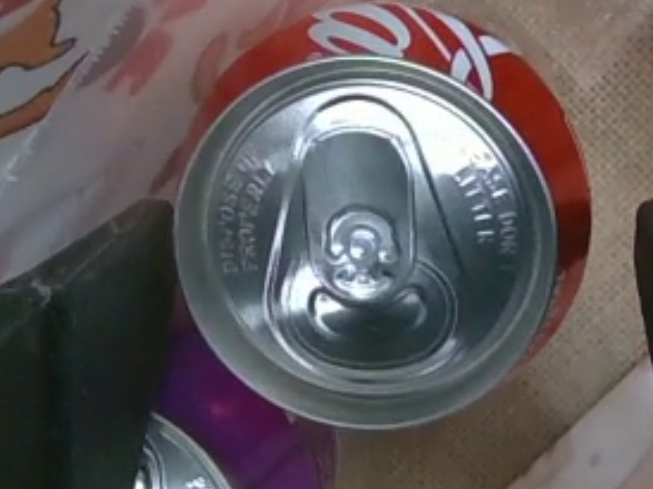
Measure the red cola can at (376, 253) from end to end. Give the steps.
Actual span ≈ 6.2 cm
Opposite edges: (342, 426), (426, 5)
Span in pixels = √((426 − 342)² + (426 − 5)²) = 429 px
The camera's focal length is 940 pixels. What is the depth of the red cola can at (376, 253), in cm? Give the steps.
Depth = focal length × actual span ÷ span in pixels = 940 × 6.2 ÷ 429 = 13.6 cm
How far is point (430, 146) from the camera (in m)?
0.128
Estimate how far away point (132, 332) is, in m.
0.123
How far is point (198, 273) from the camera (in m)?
0.134
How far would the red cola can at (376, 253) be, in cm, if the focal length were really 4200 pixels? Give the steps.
Depth = focal length × actual span ÷ span in pixels = 4200 × 6.2 ÷ 429 = 60.7 cm
